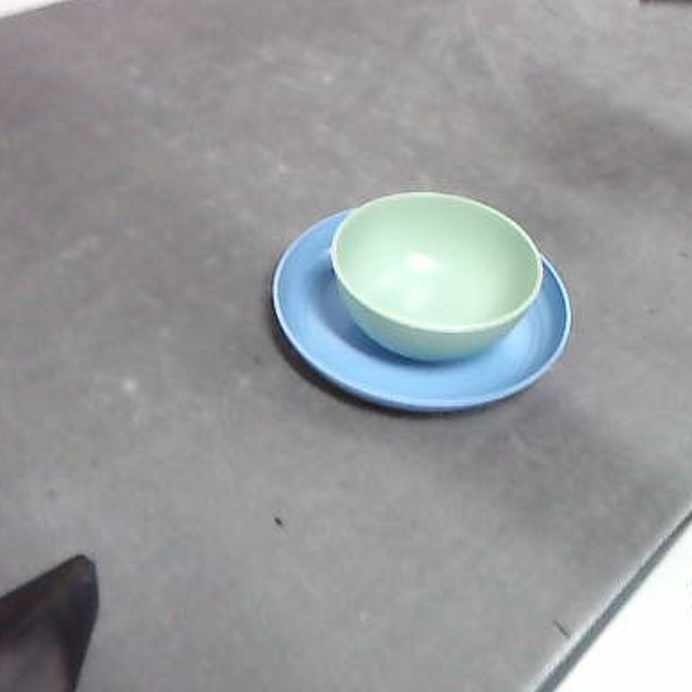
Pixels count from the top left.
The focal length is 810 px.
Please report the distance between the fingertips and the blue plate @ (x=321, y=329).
41 cm
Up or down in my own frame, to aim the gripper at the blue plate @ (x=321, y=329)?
down
